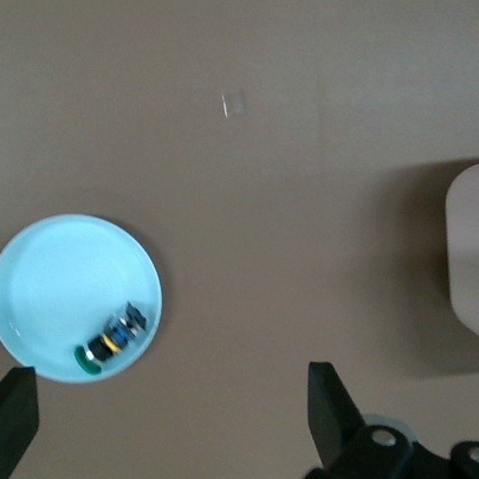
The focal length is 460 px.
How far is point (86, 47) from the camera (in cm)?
49.0
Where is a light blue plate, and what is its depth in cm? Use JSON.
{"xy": [68, 272], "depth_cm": 50.9}
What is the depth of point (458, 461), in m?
0.094
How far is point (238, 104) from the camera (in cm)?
50.4
